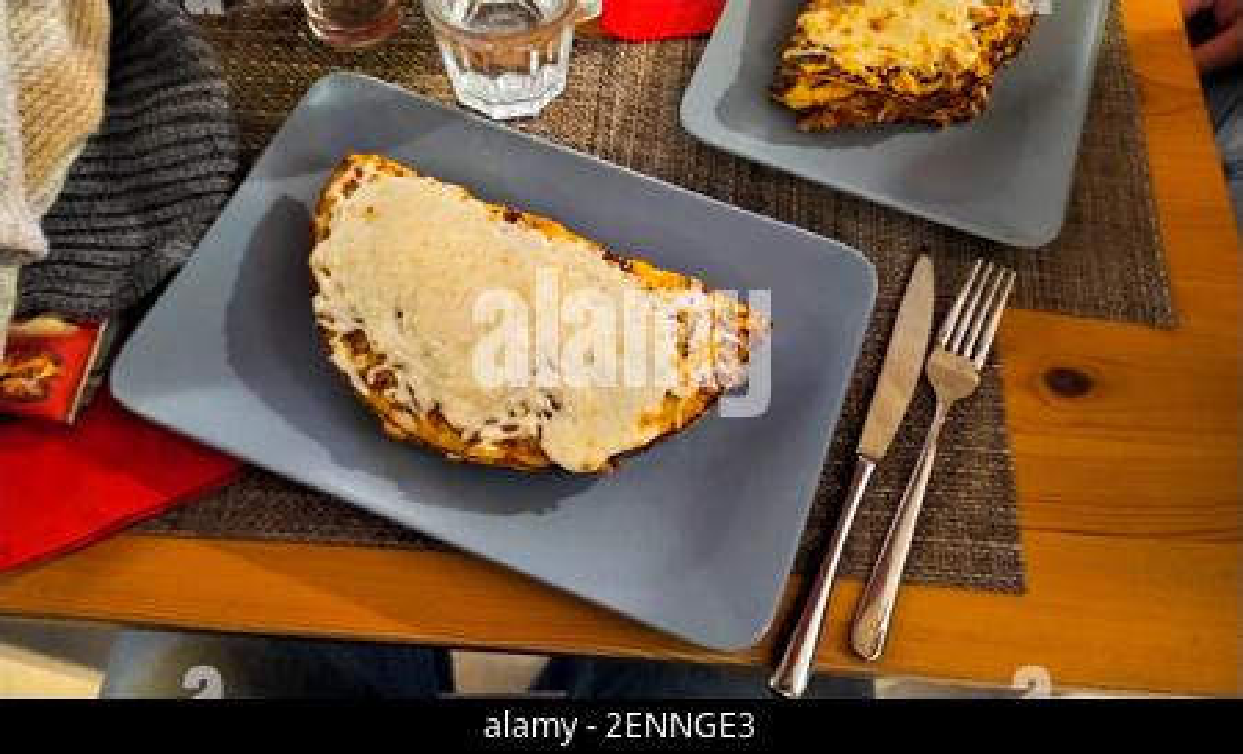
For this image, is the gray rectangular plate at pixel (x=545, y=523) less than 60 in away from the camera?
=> Yes.
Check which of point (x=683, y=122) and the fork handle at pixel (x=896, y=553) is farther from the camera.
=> Point (x=683, y=122), it's more distant.
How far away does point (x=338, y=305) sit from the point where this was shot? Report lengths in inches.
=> 26.6 in.
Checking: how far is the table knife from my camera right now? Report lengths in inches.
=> That's 27.0 in.
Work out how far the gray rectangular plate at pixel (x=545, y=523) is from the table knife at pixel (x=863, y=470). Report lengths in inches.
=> I get 5.8 in.
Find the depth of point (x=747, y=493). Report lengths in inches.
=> Point (x=747, y=493) sits about 26.4 in away.
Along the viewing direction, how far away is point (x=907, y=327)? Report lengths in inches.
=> Somewhere near 28.7 in.
